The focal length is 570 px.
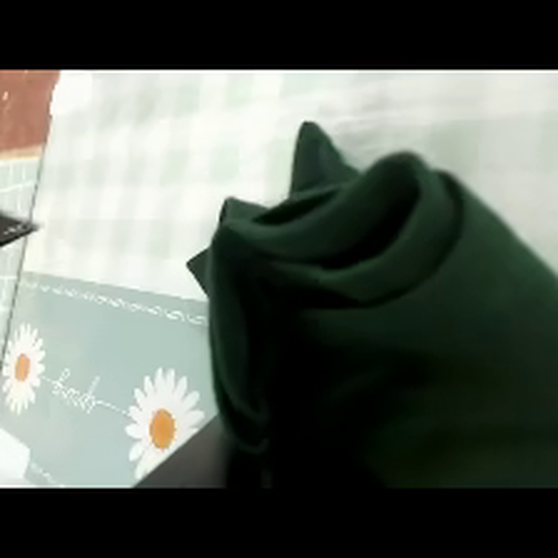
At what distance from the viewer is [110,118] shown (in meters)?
0.713

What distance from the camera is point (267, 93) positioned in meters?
0.527

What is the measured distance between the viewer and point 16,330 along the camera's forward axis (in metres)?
0.835

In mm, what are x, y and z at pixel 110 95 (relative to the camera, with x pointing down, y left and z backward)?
(-270, 165, -719)

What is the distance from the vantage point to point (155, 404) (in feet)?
1.939

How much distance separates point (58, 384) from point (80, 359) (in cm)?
5.9

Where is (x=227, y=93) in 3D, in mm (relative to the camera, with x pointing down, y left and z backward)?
(-214, 14, -564)

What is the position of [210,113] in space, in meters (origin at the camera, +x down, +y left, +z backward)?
(-0.200, 0.032, -0.579)

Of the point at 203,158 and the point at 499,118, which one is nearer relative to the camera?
the point at 499,118

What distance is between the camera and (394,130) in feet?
1.416

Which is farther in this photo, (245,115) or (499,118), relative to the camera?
(245,115)

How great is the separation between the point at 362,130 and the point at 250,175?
0.119 m

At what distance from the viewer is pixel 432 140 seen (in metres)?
0.409

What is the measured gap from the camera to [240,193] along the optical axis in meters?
0.536

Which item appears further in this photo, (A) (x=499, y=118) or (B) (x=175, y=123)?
(B) (x=175, y=123)

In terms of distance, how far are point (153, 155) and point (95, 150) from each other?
128mm

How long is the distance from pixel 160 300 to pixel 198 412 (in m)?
0.133

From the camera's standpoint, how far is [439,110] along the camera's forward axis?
40.8 cm

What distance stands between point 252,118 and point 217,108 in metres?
0.054

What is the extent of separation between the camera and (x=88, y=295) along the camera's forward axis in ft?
2.324
